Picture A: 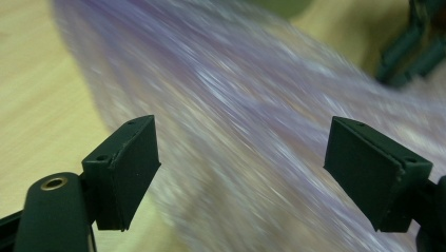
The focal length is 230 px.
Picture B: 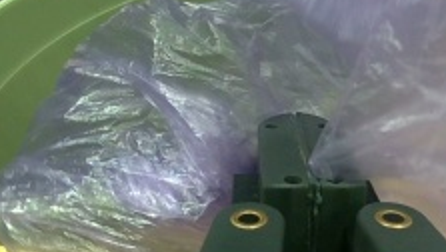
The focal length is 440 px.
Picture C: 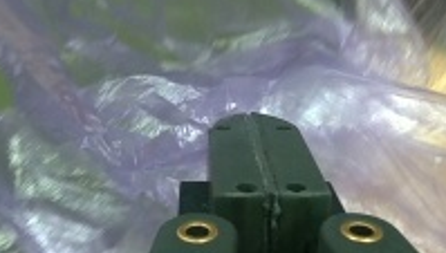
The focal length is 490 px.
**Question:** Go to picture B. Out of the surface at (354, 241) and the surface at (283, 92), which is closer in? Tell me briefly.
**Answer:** That would be the surface at (354, 241).

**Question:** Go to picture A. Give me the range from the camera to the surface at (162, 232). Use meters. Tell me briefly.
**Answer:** Around 0.120 metres.

